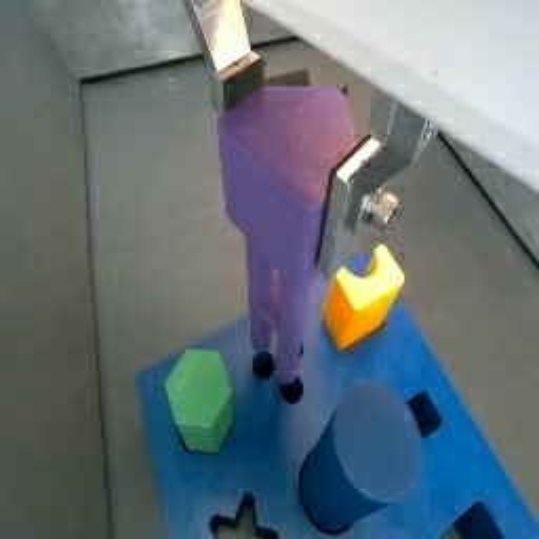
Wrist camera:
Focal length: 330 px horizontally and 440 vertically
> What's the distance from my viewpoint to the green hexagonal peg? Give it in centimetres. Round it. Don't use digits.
Twenty centimetres.
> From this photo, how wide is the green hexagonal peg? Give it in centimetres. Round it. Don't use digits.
Four centimetres.
